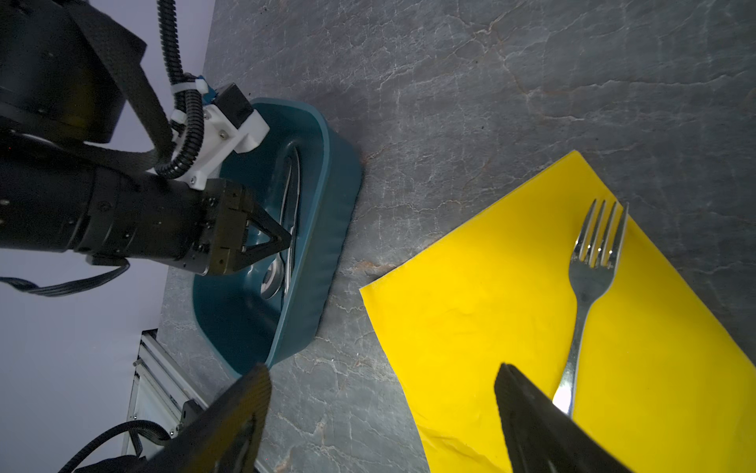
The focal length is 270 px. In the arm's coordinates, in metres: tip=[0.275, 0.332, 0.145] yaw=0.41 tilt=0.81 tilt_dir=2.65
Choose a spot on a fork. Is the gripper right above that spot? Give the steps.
Fork: pixel (589, 287)
Going straight down, the gripper lands at: (472, 318)
Error right in the picture ≈ 0.073 m
Error up in the picture ≈ 0.024 m
Picture right, in the arm's axes = (cos(yaw), sin(yaw)) = (cos(0.41), sin(0.41)) = (0.917, 0.399)
Picture up, in the arm's axes = (-sin(yaw), cos(yaw)) = (-0.399, 0.917)
Move = error right × picture right + error up × picture up = 0.073 × (0.917, 0.399) + 0.024 × (-0.399, 0.917) = (0.057, 0.051) m
Target = tip + move = (0.275, 0.332) + (0.057, 0.051) = (0.332, 0.383) m
Length of the move = √(0.057² + 0.051²) = 0.076 m
Lined up (within 0.02 m)? 0.076 ≥ 0.02, so no
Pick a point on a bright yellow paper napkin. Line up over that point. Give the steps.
Bright yellow paper napkin: pixel (490, 306)
Going straight down, the gripper lands at: (472, 318)
Error right in the picture ≈ 0.014 m
Error up in the picture ≈ 0.009 m
Picture right, in the arm's axes = (cos(yaw), sin(yaw)) = (cos(0.41), sin(0.41)) = (0.917, 0.399)
Picture up, in the arm's axes = (-sin(yaw), cos(yaw)) = (-0.399, 0.917)
Move = error right × picture right + error up × picture up = 0.014 × (0.917, 0.399) + 0.009 × (-0.399, 0.917) = (0.009, 0.014) m
Target = tip + move = (0.275, 0.332) + (0.009, 0.014) = (0.284, 0.346) m
Length of the move = √(0.009² + 0.014²) = 0.017 m
Lined up before moving (within 0.02 m)? 0.017 < 0.02, so yes
